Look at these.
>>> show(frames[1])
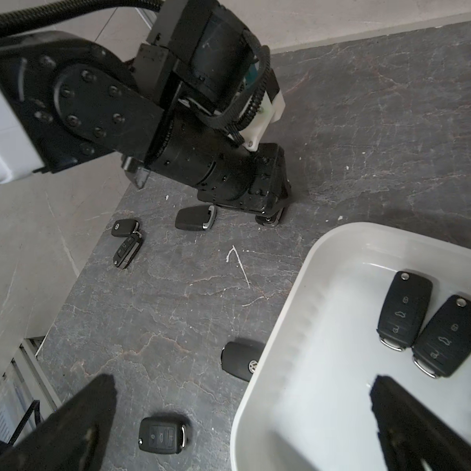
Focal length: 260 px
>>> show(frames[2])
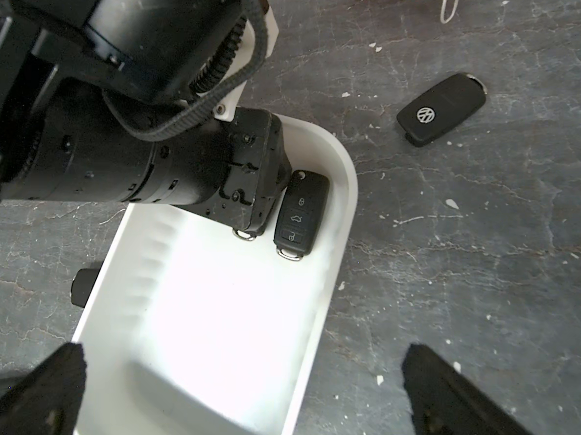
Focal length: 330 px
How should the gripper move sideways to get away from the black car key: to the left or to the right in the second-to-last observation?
left
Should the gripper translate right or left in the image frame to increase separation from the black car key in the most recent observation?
left
